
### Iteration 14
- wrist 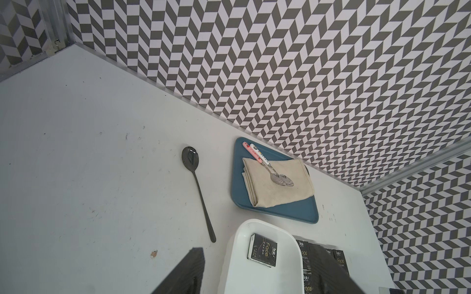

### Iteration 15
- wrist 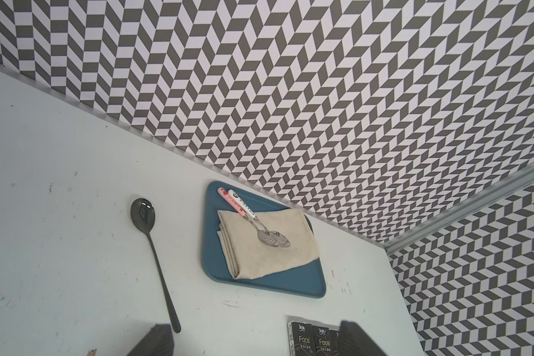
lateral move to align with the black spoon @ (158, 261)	134 millimetres to the left.
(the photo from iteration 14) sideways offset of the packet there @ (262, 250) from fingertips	36 millimetres to the right.
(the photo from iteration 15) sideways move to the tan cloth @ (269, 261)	64 millimetres to the right.
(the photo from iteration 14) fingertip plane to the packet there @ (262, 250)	170 millimetres.
